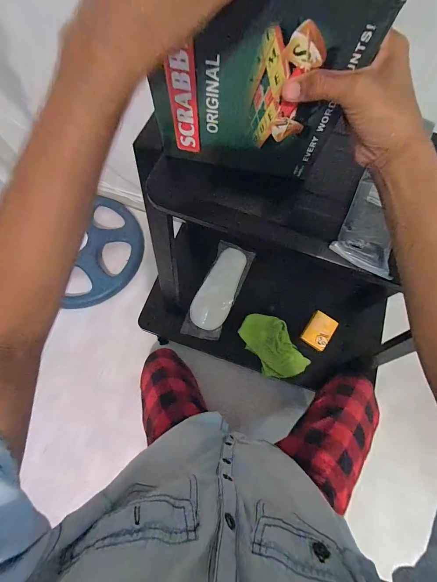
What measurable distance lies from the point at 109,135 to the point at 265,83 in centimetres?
14.6

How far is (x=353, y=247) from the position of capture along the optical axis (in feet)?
0.945

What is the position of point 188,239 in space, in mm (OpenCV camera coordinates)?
(-90, -156, 798)

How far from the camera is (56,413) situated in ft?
2.437

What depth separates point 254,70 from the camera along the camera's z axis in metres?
0.215

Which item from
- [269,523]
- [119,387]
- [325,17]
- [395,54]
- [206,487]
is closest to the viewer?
[325,17]

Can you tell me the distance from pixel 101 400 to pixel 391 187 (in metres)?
0.867

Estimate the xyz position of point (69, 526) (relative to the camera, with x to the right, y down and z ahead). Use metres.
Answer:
(-0.112, 0.178, 0.198)

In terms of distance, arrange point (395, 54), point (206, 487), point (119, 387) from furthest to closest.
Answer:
point (119, 387) → point (206, 487) → point (395, 54)

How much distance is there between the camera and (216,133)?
0.287m

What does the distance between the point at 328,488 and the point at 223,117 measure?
1.970 feet

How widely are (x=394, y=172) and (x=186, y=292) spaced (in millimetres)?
619

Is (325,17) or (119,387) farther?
(119,387)

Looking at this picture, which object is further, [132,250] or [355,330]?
[132,250]

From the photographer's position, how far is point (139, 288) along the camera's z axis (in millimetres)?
878

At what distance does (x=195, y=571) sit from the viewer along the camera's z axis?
188mm

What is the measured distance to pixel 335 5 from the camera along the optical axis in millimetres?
169

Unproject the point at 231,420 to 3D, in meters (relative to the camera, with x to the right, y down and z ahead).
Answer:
(0.033, 0.336, 0.682)

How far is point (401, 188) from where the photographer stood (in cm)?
21.7

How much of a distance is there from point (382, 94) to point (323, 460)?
0.557 metres

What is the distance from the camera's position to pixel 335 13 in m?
0.172

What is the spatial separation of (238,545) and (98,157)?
320 millimetres

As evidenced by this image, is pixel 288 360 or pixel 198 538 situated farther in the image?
pixel 288 360
